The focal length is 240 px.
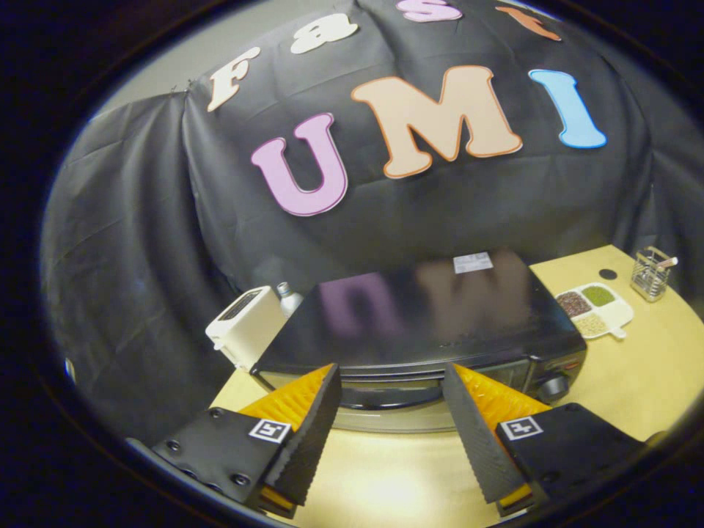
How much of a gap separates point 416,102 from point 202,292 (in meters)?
0.893

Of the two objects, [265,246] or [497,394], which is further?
[265,246]

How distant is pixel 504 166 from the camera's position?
0.456 meters

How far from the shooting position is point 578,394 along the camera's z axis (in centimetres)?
16.8

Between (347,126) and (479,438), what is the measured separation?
26.77 inches

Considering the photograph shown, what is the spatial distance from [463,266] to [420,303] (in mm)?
94

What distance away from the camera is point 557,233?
46.8cm

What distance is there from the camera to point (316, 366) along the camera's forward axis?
7.94 inches

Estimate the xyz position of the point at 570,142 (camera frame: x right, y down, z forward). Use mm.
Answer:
(539, -388, 346)

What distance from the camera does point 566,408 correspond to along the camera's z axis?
46mm

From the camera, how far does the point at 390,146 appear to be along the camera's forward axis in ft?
1.706

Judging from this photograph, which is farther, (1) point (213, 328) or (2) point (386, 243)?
(2) point (386, 243)

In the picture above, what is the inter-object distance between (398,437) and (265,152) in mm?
834

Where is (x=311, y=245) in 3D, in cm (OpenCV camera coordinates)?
(-12.5, -6.5, 72.7)

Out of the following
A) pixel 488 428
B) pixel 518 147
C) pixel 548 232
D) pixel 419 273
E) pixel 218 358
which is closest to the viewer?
pixel 488 428

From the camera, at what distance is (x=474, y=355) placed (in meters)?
0.149

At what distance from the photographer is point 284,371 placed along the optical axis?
0.682 ft
